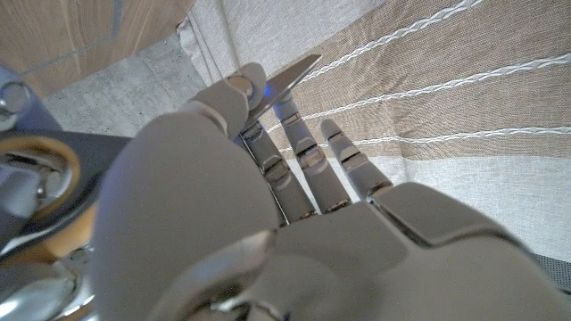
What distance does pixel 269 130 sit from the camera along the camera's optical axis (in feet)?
2.640

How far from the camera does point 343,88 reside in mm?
502

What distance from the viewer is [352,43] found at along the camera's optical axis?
421 mm

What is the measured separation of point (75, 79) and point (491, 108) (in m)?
0.986

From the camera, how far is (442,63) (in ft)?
1.126

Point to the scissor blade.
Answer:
(287, 79)

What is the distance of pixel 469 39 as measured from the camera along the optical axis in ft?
1.005

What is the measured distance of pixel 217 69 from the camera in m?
0.747

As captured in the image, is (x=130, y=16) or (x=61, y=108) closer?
(x=130, y=16)

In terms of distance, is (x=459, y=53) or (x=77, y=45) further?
(x=77, y=45)

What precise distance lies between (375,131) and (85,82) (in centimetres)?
86.5

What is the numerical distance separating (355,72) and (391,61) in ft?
0.259

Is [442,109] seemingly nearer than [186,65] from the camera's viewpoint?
Yes

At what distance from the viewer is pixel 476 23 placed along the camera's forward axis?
292mm

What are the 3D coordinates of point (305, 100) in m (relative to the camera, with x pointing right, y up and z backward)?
(0.072, 0.178, -0.597)

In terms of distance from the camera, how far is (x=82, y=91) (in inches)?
23.95

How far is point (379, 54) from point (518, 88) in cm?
21.6

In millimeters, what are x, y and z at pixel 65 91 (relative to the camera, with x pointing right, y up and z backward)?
(-635, 199, -586)
